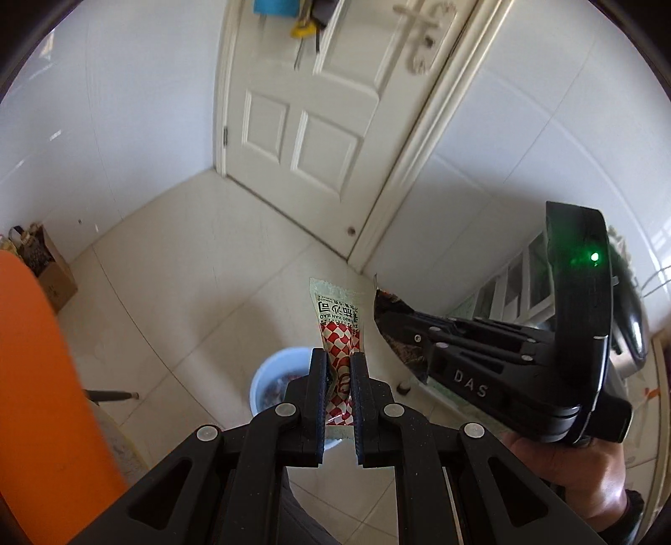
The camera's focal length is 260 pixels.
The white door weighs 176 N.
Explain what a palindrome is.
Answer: A palindrome is a word or phrase that reads the same forwards and backwards, such as "level".
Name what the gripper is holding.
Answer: A narrow packet with a red-and-white checked pattern
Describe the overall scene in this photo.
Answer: A black gripper holds a small patterned packet above a pale tiled floor in a room with white walls. A round tub sits below it, and a closed white panelled door is at the top of the view. There is an orange surface on the left, and a hand is visible at the lower right.
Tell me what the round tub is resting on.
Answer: The tiled floor
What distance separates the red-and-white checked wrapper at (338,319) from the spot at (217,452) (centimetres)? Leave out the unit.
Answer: 7.9
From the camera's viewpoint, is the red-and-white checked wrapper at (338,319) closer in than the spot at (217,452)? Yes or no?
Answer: no
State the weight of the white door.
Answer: 176 N
